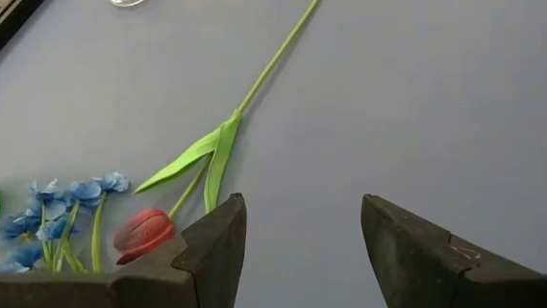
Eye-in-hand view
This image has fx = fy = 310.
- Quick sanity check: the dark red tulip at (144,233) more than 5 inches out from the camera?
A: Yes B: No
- A
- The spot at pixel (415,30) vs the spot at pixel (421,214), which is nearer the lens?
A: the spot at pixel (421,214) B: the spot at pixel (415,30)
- A
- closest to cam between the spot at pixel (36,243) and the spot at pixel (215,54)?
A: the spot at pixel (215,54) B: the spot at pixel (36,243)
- B
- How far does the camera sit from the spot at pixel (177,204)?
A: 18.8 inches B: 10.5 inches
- B
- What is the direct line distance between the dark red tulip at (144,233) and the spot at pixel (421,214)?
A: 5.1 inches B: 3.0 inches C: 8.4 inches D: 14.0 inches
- C
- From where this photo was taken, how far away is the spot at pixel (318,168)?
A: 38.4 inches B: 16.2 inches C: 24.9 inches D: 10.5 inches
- D
